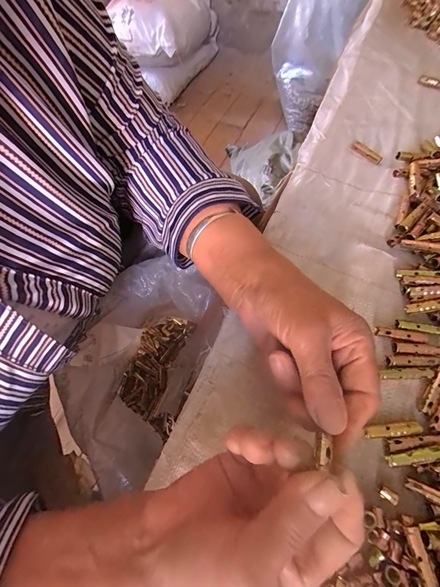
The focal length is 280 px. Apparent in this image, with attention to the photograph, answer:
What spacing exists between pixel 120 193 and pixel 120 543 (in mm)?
290

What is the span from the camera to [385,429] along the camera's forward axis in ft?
0.691

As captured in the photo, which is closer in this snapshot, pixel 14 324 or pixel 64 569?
pixel 64 569

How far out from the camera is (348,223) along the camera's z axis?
0.294 m

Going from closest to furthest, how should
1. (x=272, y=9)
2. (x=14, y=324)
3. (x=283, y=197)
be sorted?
(x=14, y=324)
(x=283, y=197)
(x=272, y=9)

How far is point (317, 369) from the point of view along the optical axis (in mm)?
170

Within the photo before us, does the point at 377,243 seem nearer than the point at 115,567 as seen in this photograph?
No

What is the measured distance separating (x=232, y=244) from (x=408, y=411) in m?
0.190

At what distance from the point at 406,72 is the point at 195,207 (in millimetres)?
415

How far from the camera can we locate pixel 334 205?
0.307 metres

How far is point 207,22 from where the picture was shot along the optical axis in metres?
1.228

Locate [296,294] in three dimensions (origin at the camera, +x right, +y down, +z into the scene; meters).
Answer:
(0.050, 0.001, 0.184)

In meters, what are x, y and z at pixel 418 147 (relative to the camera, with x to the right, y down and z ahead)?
(0.235, -0.172, 0.333)

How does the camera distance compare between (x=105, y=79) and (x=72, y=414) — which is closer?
(x=105, y=79)

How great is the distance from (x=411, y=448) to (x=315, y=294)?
135 mm

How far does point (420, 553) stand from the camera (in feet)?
0.569

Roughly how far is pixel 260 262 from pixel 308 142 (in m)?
0.231

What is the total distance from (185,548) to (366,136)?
437 mm

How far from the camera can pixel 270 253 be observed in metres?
0.215

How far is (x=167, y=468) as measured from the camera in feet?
0.685

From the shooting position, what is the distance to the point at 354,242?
0.281m

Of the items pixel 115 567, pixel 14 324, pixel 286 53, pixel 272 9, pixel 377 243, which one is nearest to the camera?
pixel 115 567

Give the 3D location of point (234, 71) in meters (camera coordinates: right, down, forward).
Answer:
(0.070, -1.045, 1.327)
